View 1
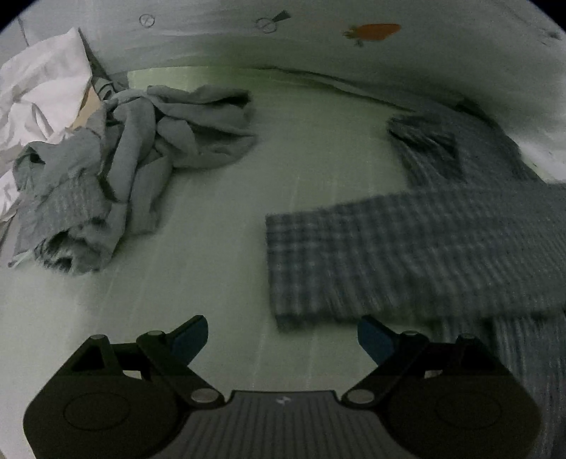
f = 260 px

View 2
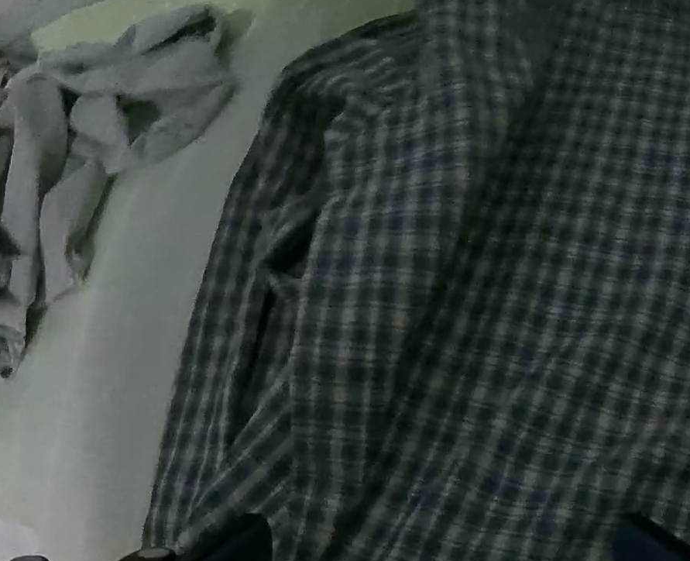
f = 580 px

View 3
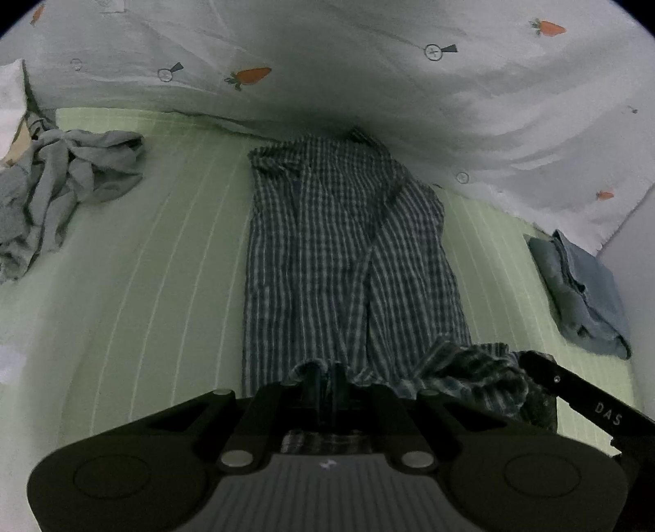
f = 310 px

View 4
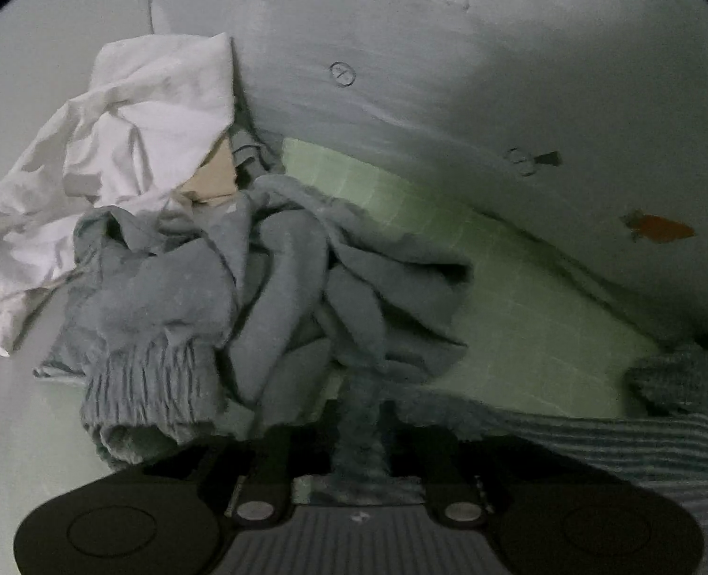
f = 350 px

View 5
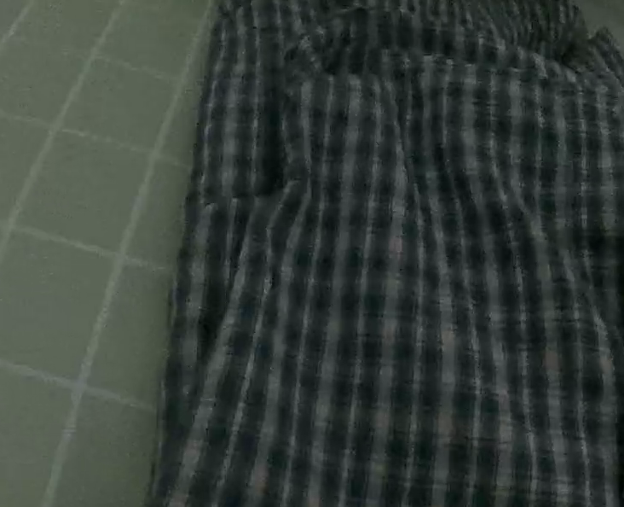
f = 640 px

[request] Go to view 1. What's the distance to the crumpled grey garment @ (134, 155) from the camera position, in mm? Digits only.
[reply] 218
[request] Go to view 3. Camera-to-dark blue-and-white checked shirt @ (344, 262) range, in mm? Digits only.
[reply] 320
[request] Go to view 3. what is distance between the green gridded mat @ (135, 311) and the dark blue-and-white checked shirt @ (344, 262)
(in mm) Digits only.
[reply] 221
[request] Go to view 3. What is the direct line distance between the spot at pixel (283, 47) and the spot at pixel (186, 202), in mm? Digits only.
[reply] 246
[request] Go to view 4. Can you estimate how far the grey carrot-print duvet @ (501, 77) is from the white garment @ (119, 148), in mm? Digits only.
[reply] 415
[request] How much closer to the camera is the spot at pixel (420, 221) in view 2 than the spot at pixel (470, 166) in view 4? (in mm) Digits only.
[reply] 117
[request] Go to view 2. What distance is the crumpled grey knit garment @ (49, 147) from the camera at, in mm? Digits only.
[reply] 337
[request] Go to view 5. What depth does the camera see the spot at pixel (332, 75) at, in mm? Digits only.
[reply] 239
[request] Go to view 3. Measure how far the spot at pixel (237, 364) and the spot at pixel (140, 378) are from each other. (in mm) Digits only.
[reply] 93
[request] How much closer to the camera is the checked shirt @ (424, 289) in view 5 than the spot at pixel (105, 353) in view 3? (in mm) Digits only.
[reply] 31
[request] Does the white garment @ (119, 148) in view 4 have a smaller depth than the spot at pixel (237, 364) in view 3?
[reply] no
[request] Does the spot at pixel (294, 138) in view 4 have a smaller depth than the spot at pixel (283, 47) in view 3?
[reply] no
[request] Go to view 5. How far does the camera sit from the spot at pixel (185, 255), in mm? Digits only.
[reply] 187
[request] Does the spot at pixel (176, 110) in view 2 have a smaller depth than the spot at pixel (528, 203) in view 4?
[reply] no
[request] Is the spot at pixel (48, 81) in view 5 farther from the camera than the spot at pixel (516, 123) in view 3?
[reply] no
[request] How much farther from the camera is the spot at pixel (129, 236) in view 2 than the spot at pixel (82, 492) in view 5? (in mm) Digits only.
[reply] 169
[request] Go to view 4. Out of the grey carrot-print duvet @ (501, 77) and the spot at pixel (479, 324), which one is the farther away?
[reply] spot at pixel (479, 324)
